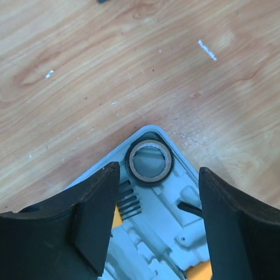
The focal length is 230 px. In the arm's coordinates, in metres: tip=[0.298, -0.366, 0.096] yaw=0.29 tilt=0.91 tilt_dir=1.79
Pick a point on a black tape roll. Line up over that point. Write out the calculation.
Black tape roll: at (150, 161)
Where the gripper would land: (152, 164)
Offset right in the image ≈ -0.002 m
Offset up in the image ≈ 0.003 m
Image right, in the arm's axes = (cos(yaw), sin(yaw)) = (cos(0.29), sin(0.29)) = (0.958, 0.286)
Image up, in the arm's axes = (-sin(yaw), cos(yaw)) = (-0.286, 0.958)
Move = offset right * image right + offset up * image up = -0.002 * (0.958, 0.286) + 0.003 * (-0.286, 0.958) = (-0.003, 0.002) m
Goal = tip + move = (0.298, -0.366) + (-0.003, 0.002) = (0.295, -0.364) m
Distance to move = sqrt((-0.003)^2 + 0.002^2) = 0.004 m
Lined up before moving (within 0.02 m)? 0.004 < 0.02, so yes
